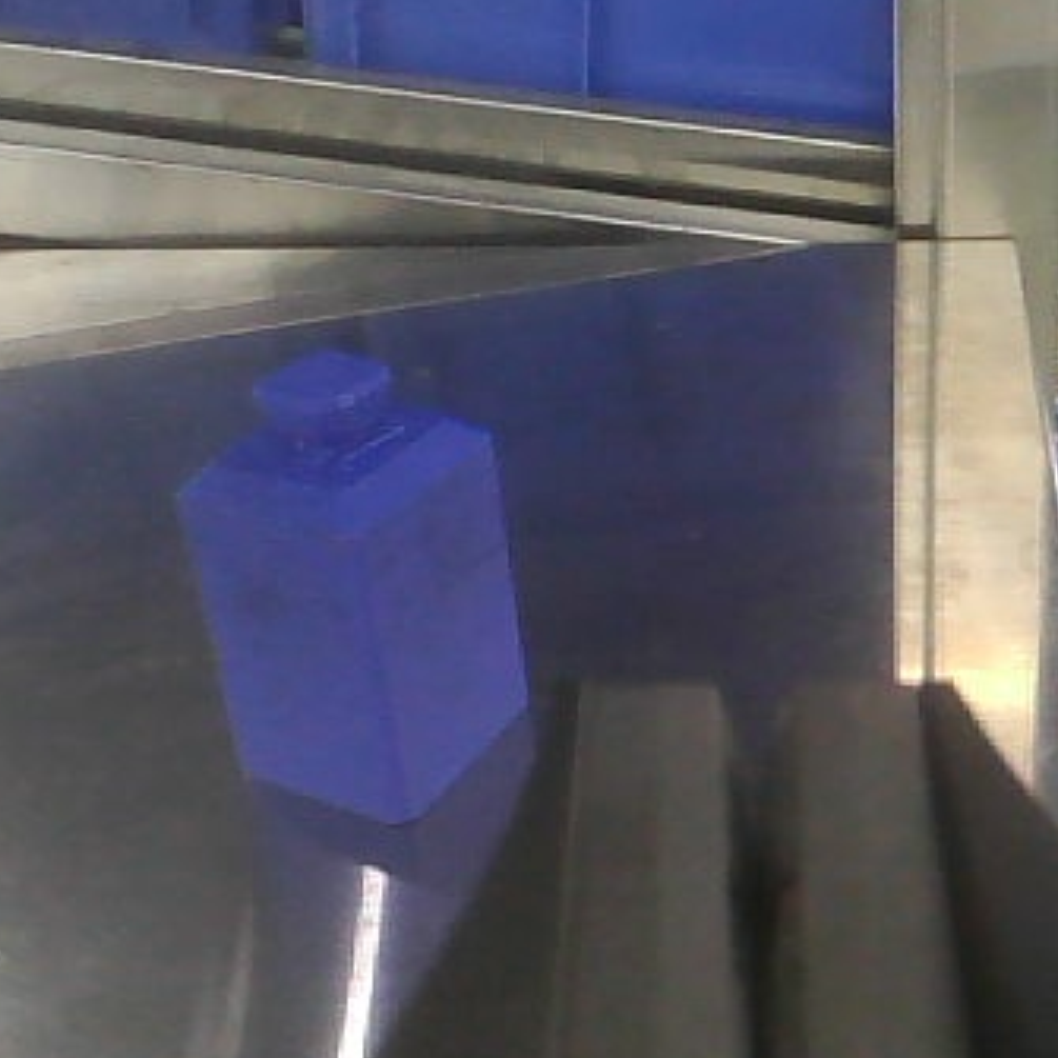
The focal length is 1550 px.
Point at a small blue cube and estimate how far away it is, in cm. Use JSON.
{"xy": [348, 529], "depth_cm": 29.6}
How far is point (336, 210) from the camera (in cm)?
62.6
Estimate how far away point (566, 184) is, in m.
0.641
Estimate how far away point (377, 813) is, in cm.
30.5
